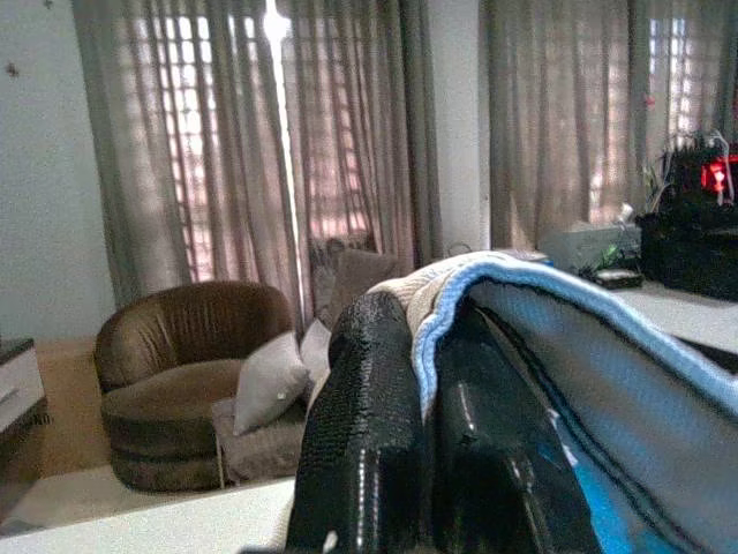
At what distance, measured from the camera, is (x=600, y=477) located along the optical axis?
8.3cm

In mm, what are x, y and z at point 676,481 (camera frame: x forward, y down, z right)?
(80, 35, 52)

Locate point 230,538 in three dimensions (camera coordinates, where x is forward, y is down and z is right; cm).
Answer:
(49.9, 27.9, -15.3)

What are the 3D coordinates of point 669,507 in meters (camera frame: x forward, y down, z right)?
(0.083, 0.041, 0.053)

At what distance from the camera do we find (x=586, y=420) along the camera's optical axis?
8.5cm

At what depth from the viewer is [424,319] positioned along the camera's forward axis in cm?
7.4

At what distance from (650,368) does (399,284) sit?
1.77 inches

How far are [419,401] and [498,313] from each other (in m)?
0.03

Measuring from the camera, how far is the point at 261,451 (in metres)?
1.15

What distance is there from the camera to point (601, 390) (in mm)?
81

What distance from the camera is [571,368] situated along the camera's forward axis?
8.1 centimetres

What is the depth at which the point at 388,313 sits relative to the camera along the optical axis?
0.08 meters

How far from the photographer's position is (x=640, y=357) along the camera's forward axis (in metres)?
0.08

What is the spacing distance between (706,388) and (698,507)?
2.2 centimetres

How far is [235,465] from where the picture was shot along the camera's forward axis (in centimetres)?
114.9
